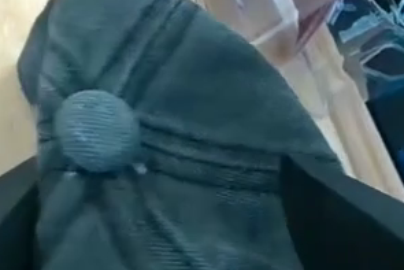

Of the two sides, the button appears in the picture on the left.
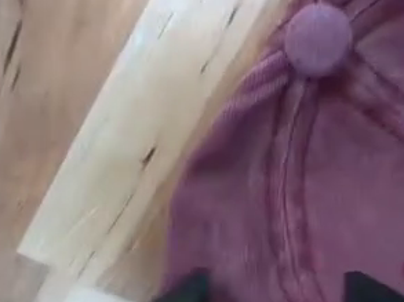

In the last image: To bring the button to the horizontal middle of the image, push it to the left.
